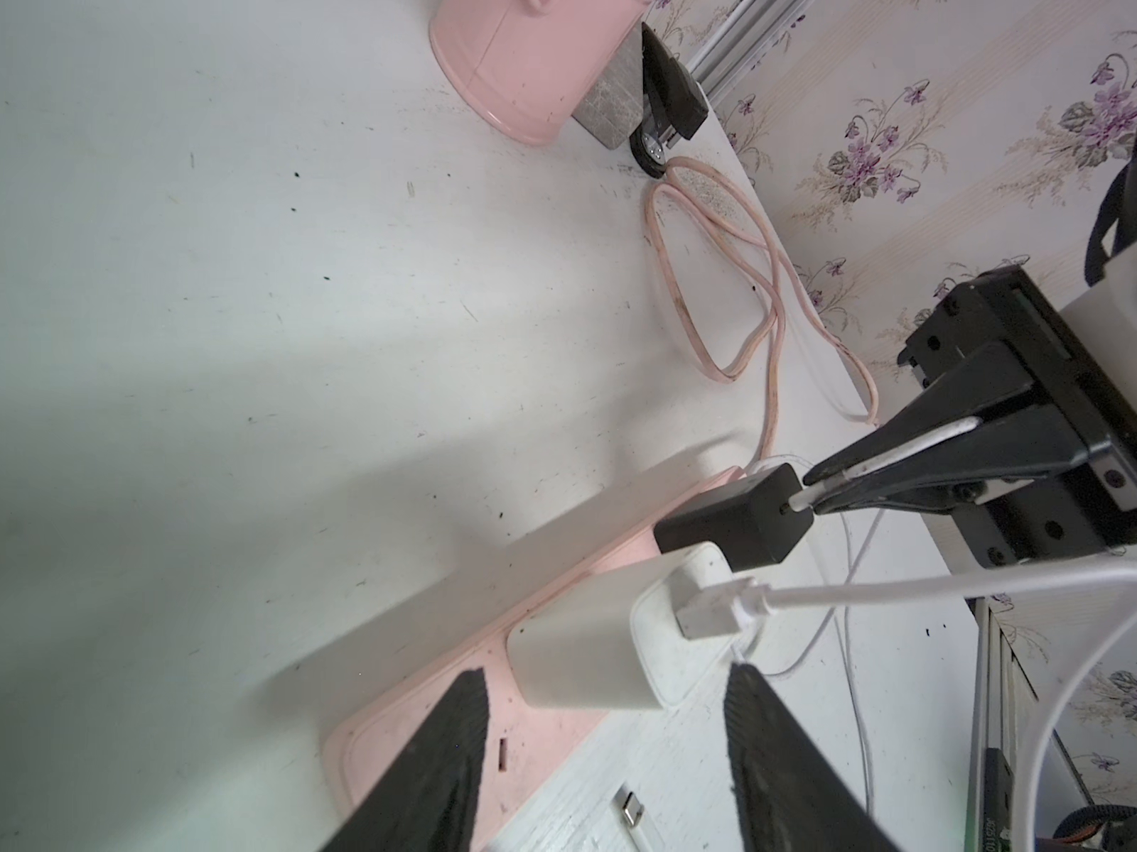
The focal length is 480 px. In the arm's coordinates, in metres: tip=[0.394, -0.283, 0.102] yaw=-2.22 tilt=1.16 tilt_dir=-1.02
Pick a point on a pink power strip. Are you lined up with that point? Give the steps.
Pink power strip: at (531, 738)
Where the gripper would land if lowered straight down: (431, 710)
Gap right in the image ≈ 0.022 m
Gap up in the image ≈ -0.007 m
Image right, in the arm's axes = (cos(yaw), sin(yaw)) = (cos(-2.22), sin(-2.22)) = (-0.605, -0.797)
Image up, in the arm's axes = (-sin(yaw), cos(yaw)) = (0.797, -0.605)
Move = gap right · image right + gap up · image up = 0.022 · (-0.605, -0.797) + (-0.007) · (0.797, -0.605) = (-0.019, -0.013) m
Target = tip + move = (0.394, -0.283) + (-0.019, -0.013) = (0.375, -0.296) m
Distance to move = √((-0.019)² + (-0.013)²) = 0.023 m
Lined up (within 0.02 m)? 0.023 ≥ 0.02, so no
